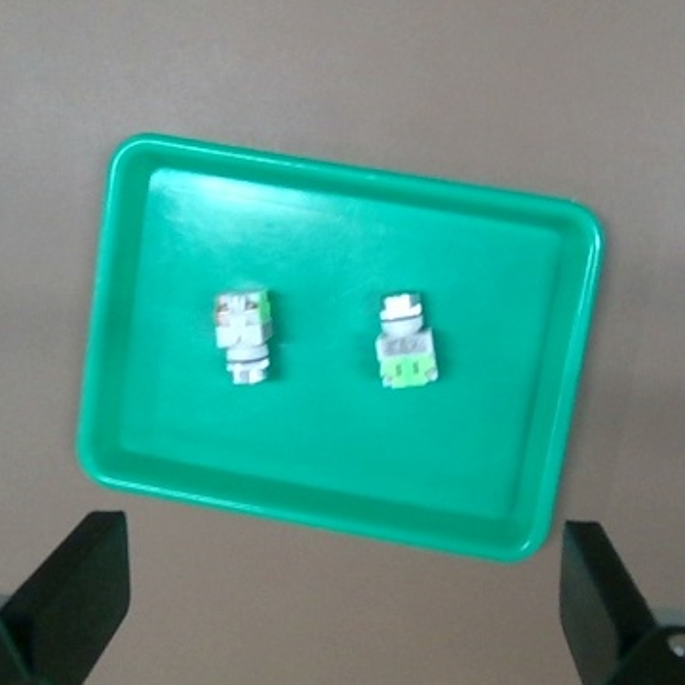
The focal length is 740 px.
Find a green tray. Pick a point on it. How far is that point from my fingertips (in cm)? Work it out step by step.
Where the fingertips would meet: pixel (346, 562), depth: about 16.4 cm
Green tray: pixel (448, 465), depth: about 53.4 cm
Ahead = object depth - fingertip depth = 53.4 - 16.4 = 37.0 cm
Right of the fingertips: about 5.1 cm
Down from the fingertips: about 6.9 cm
Total distance = sqrt(ahead^2 + right^2 + down^2) = sqrt(37.0^2 + 5.1^2 + 6.9^2) = 38.0 cm
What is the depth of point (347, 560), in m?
0.547
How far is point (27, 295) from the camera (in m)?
0.539
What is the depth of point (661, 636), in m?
0.108
